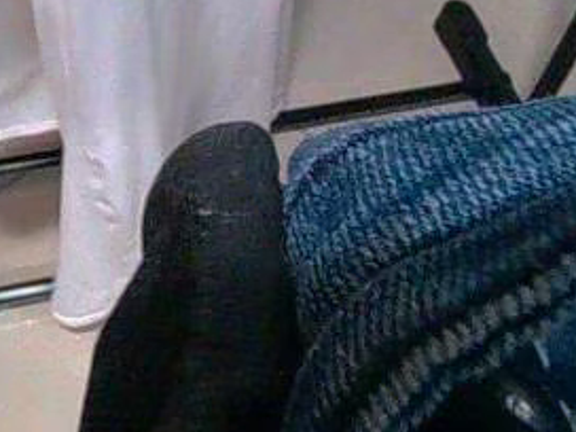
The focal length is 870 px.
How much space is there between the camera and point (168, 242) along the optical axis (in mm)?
74

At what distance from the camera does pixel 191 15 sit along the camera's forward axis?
56.6 centimetres

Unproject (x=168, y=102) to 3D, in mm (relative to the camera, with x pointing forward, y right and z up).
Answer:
(574, -81, 77)

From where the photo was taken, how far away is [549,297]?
2.27 inches

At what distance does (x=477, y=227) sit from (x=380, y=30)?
37.23 inches

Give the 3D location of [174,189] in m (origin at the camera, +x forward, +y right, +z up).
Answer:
(0.079, -0.010, 0.002)

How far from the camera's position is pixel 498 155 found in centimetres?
6.5

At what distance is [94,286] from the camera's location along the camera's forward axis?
2.175 feet

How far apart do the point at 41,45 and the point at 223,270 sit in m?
0.450

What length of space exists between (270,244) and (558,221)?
22mm

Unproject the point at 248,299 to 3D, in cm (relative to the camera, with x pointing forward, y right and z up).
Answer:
(6.5, -0.3, -0.6)

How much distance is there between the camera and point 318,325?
6.6 centimetres

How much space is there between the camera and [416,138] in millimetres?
70

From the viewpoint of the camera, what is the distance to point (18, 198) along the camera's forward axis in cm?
82.9

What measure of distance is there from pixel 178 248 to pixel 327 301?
13mm

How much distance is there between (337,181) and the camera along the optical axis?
0.072 m
